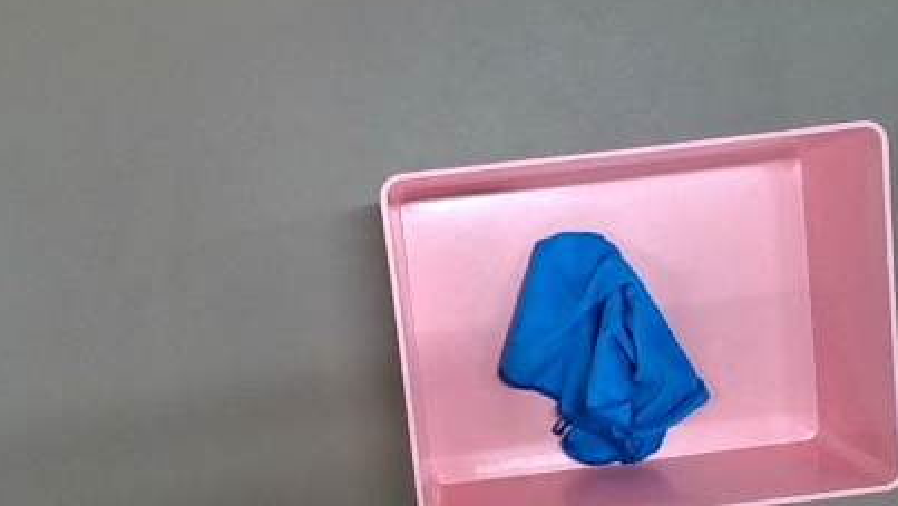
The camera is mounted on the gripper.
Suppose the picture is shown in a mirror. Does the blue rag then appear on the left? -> yes
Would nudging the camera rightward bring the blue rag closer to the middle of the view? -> yes
